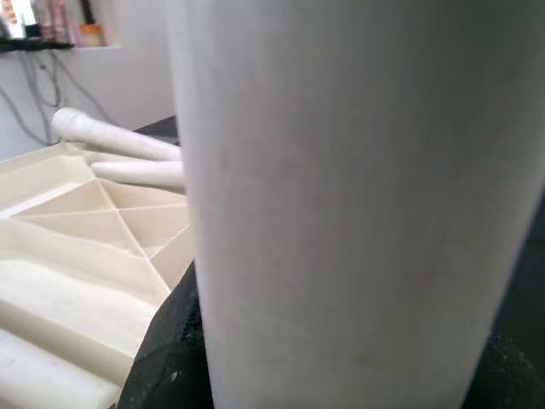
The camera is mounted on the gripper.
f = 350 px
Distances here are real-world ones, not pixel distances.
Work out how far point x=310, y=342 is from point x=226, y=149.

Measured point to point, point x=310, y=342 and point x=226, y=149 are 3.4 centimetres apart.

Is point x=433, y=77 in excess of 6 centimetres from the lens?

no

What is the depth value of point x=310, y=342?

The depth of point x=310, y=342 is 5.7 centimetres.

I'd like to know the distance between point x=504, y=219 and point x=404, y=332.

The 3D distance between point x=504, y=219 and point x=404, y=332 comes to 2.4 centimetres.

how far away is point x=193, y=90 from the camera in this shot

The camera is separated from point x=193, y=90 by 5.2 centimetres.

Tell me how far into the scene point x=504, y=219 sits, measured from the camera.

The picture puts point x=504, y=219 at a depth of 5.3 centimetres.

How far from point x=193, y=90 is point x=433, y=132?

Measured in 3D, the distance from point x=433, y=132 to point x=193, y=90 is 3.5 centimetres.

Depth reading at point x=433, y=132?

The range from the camera to point x=433, y=132 is 4.4 centimetres.

